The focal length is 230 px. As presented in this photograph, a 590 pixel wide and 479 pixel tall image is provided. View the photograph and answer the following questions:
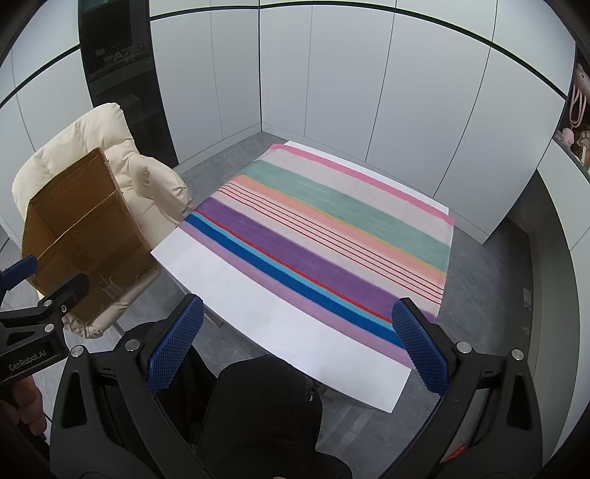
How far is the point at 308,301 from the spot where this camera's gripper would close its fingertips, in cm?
26.7

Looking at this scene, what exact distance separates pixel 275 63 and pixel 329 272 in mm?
1490

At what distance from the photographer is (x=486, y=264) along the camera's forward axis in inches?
38.83

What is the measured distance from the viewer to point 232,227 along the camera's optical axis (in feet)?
1.580

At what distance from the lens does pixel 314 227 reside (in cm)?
48.7

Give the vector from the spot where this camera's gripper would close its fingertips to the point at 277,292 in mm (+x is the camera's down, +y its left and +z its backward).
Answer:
(70, 33, -263)

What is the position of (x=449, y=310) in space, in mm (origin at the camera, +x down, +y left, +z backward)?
(364, -716, -833)

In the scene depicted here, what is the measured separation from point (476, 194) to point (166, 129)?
6.016 ft

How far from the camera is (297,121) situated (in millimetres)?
1487

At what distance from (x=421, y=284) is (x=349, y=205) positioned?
0.819ft

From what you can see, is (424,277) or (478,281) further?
(478,281)

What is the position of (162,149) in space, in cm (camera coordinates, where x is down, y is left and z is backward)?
(-50.3, 81.2, -114.9)

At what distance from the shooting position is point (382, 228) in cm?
49.2

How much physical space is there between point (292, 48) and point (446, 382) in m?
1.594

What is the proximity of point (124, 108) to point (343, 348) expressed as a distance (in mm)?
1360

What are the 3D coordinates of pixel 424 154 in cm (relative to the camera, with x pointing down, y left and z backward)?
(-42.4, -71.0, -105.6)

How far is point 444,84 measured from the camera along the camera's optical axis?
0.734 m

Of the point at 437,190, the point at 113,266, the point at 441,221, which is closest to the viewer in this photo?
the point at 113,266

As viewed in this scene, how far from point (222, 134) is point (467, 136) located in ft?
5.087

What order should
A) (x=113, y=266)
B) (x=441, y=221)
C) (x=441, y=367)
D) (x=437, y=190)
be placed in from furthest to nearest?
(x=437, y=190), (x=441, y=221), (x=113, y=266), (x=441, y=367)

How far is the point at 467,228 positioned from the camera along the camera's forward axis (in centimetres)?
111.8

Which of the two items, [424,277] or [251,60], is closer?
[424,277]

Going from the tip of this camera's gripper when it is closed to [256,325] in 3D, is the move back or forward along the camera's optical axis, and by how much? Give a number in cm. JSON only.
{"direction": "forward", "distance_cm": 22.3}

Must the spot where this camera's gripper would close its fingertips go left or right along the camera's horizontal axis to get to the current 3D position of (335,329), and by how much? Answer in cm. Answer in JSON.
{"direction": "right", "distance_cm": 6.4}

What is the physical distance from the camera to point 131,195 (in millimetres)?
602

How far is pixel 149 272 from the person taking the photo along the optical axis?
459 millimetres

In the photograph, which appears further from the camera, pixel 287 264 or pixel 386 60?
pixel 386 60
